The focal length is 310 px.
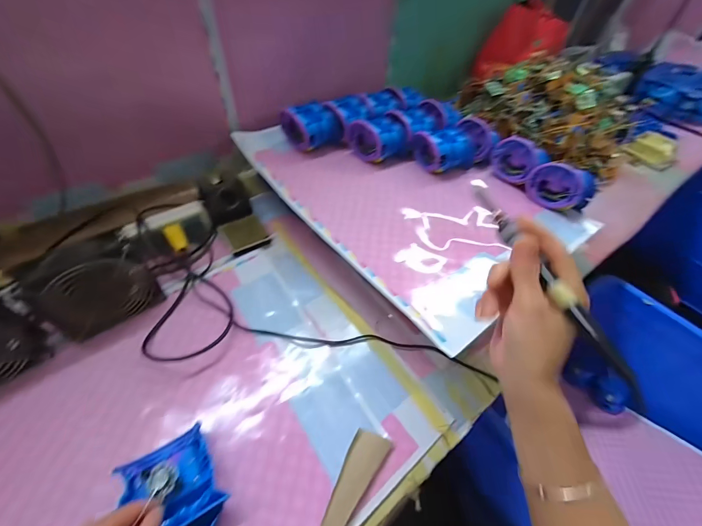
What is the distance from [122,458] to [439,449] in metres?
0.35

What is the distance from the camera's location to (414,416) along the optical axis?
37.9 cm

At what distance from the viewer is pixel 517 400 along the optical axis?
258 mm

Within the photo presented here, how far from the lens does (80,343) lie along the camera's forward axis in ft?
1.34

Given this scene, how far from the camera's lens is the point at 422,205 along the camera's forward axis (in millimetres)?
514

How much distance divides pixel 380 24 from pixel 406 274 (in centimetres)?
56.8

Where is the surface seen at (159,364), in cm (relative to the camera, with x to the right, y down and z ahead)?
(-24.2, 12.8, 39.4)

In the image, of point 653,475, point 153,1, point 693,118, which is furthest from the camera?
point 693,118

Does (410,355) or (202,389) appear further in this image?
(410,355)

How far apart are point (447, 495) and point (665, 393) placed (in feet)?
1.80

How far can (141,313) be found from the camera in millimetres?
444

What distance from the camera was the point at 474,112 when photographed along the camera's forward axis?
761mm

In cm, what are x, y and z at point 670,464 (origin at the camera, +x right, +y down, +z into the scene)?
(65.9, 41.5, 64.3)

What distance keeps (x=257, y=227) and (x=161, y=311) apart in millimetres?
203

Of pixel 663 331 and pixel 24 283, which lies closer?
pixel 24 283

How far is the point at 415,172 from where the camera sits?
57.8 centimetres

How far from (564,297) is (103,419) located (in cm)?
48.4

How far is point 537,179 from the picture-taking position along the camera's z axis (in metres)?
0.53

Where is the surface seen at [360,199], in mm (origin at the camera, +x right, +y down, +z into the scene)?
(16, -107, 523)

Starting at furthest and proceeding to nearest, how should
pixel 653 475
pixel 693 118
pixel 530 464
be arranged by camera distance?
1. pixel 693 118
2. pixel 653 475
3. pixel 530 464

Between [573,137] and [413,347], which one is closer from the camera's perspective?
[413,347]

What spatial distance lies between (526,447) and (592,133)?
765 mm

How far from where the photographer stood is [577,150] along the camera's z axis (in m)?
0.66
